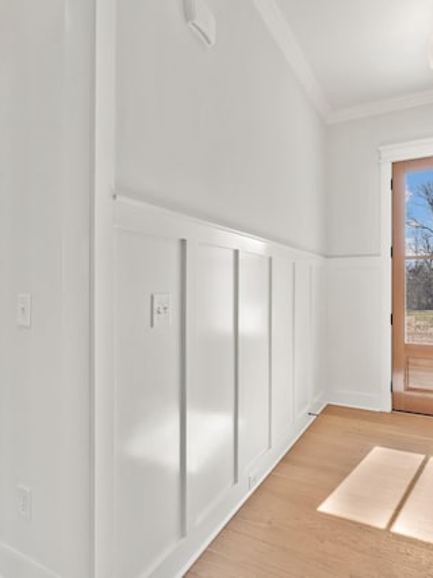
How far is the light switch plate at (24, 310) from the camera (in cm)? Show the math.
Endpoints: (23, 293), (23, 327)
True size ≈ 12.3 cm
Size in the image = 327 − 293 = 34 px
Focal length ≈ 410 px
Distance from the camera = focal length × true size ÷ size in the image = 410 × 12.3 ÷ 34 = 148.3 cm
